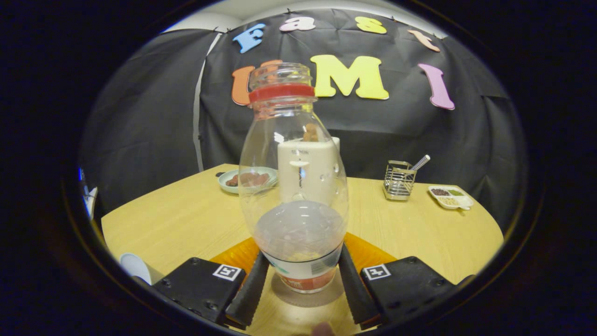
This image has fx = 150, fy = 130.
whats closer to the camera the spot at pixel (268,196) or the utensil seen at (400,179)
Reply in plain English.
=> Should be the spot at pixel (268,196).
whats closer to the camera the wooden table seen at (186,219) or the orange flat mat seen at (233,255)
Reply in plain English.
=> Should be the orange flat mat.
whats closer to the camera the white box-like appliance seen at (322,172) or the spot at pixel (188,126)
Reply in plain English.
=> Should be the white box-like appliance seen at (322,172).
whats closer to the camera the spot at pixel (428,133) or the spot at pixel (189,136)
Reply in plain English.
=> Should be the spot at pixel (428,133).
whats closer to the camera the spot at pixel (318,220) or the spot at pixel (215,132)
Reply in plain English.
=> Should be the spot at pixel (318,220).
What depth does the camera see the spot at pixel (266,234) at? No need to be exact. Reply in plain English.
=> I'd estimate 8 cm.
